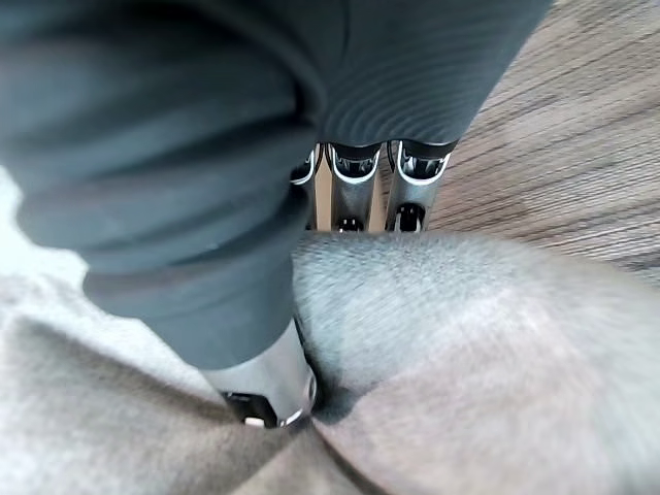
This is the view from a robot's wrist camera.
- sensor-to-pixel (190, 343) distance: 2.7 in.
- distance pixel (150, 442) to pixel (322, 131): 3.3 in.
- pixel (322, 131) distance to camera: 3.1 in.
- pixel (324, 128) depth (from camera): 3.0 in.
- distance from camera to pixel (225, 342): 2.7 in.
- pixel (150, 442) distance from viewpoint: 2.8 in.
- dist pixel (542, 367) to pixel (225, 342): 2.7 in.
